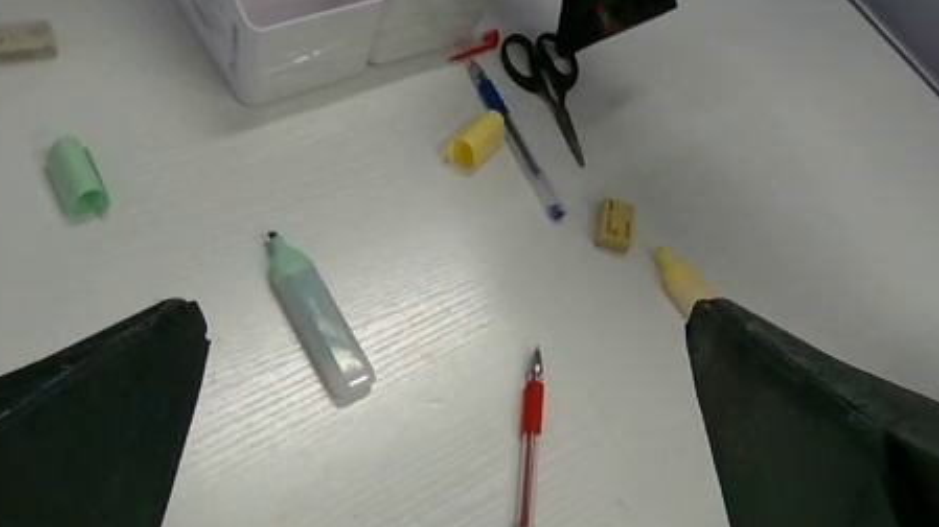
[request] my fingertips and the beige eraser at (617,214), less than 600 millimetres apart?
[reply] yes
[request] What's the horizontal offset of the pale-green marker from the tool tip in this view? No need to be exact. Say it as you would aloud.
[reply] left: eighty-five millimetres
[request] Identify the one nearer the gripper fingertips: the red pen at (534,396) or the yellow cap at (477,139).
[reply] the red pen
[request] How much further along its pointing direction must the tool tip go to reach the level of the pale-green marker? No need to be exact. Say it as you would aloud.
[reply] one hundred sixty-six millimetres
